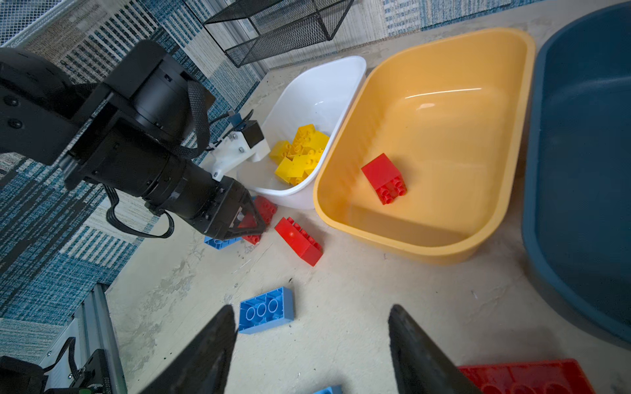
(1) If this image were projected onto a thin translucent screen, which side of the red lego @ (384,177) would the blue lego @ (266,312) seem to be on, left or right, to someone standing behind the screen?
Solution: Right
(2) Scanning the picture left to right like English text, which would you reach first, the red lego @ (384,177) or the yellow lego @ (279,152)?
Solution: The yellow lego
